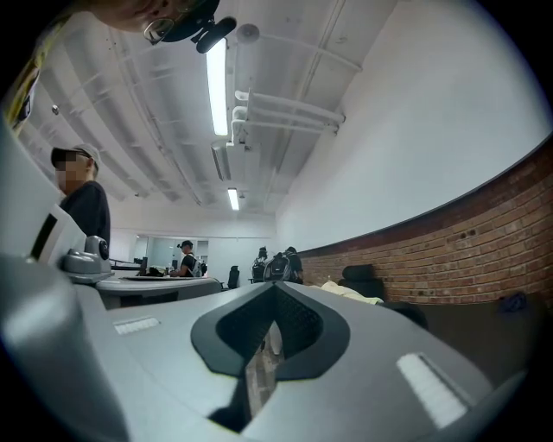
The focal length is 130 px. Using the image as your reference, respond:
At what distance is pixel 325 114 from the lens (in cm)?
128.8

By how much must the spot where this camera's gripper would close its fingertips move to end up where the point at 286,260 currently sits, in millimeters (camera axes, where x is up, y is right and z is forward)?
(-482, 133, 1513)

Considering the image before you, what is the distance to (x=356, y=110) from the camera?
110.6 centimetres

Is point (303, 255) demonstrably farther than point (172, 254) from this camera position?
No

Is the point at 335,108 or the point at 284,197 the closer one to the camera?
the point at 335,108

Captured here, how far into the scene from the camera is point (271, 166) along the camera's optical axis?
2797 mm

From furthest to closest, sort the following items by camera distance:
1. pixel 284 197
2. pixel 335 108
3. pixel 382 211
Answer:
pixel 284 197 > pixel 335 108 > pixel 382 211

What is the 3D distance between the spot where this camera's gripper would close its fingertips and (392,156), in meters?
1.34

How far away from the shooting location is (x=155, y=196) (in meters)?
4.05

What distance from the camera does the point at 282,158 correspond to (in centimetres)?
243.9

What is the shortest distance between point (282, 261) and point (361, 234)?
0.99 metres

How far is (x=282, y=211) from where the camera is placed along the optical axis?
4.13 metres

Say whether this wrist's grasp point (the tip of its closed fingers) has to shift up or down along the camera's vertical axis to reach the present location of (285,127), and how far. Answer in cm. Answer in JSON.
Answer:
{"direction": "up", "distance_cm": 118.7}

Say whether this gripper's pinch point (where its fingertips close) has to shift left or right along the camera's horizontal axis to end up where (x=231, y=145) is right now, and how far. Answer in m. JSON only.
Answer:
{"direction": "left", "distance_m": 0.636}

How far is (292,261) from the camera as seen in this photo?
1.67 meters

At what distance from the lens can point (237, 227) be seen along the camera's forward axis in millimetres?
4692

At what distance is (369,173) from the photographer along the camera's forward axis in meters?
1.09

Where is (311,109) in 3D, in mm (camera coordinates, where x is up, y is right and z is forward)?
(1282, 409, 1240)

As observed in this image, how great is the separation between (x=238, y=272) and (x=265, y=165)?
3286 millimetres

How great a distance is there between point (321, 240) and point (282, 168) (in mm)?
1726

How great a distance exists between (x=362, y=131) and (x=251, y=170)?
1.75 m

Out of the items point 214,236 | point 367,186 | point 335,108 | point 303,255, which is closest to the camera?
point 367,186

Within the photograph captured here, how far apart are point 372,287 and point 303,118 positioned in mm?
2013

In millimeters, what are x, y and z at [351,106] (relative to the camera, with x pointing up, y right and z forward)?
(1359, 905, 1164)

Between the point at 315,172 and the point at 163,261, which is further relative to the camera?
the point at 163,261

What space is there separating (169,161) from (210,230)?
2.74m

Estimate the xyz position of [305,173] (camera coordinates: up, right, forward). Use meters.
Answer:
(0.902, 0.584, 2.530)
